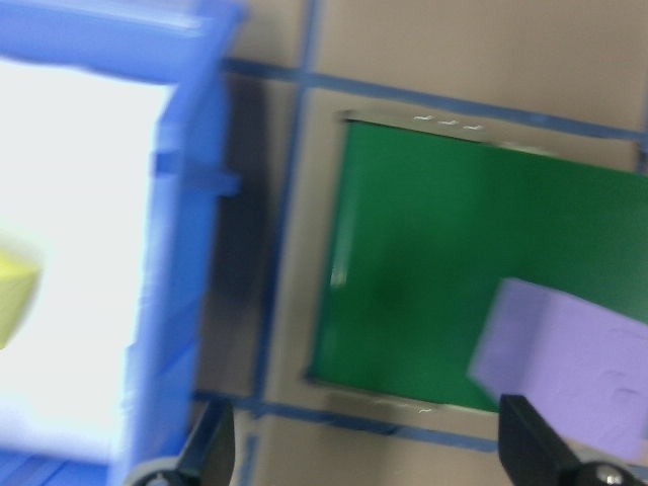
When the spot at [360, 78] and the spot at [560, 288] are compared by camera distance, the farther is the spot at [360, 78].
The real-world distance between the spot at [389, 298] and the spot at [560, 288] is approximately 9.7 cm.
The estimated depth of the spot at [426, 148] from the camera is 25.6 cm.
